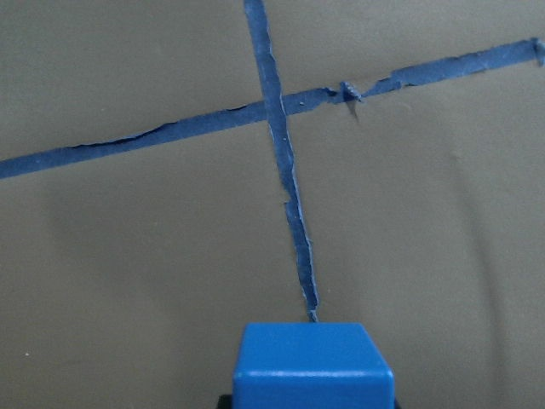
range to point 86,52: 20.9 cm
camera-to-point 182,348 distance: 21.1 cm
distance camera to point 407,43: 18.7 cm
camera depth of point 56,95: 21.3 cm
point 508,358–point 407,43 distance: 15.8 cm
